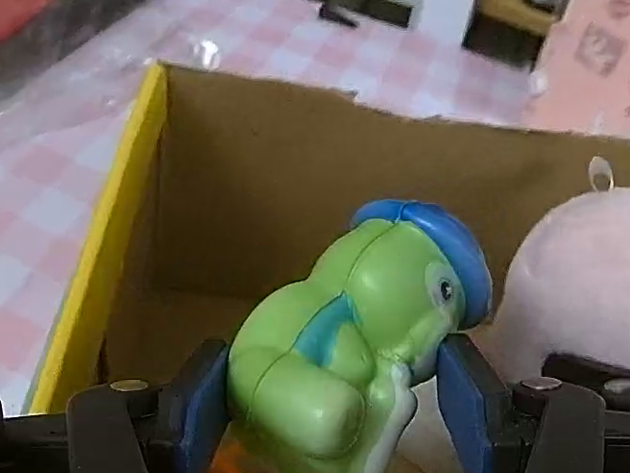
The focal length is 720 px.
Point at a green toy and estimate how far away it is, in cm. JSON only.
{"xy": [347, 362], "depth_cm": 13.5}
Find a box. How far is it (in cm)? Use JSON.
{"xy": [93, 245], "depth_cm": 17.4}
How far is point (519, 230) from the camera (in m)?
0.292
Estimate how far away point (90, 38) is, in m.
0.458
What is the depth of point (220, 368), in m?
0.130
